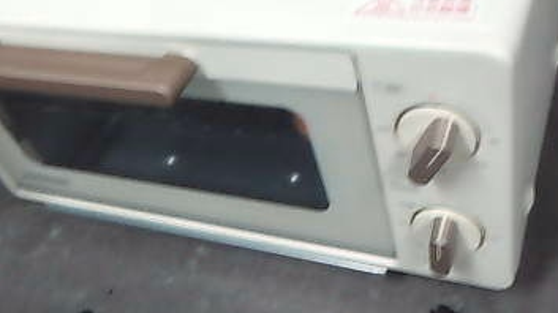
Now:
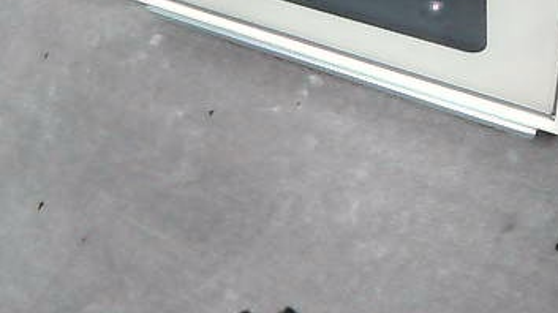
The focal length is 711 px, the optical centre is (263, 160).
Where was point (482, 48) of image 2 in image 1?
[327, 207]
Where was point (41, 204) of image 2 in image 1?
out of view
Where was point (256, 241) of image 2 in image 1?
out of view
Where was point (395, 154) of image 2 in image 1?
[277, 306]
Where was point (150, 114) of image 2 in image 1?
[54, 301]
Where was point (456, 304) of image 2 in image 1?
out of view
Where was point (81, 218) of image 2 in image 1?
out of view
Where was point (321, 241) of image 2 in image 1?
out of view
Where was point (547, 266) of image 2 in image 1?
out of view
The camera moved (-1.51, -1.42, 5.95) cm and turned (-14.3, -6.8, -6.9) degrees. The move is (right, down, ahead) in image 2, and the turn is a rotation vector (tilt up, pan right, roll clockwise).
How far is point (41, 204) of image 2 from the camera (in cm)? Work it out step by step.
In image 1: out of view, so can't triangulate
Depth ~ 45.3 cm
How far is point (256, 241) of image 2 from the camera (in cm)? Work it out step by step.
In image 1: out of view, so can't triangulate
Depth ~ 39.9 cm
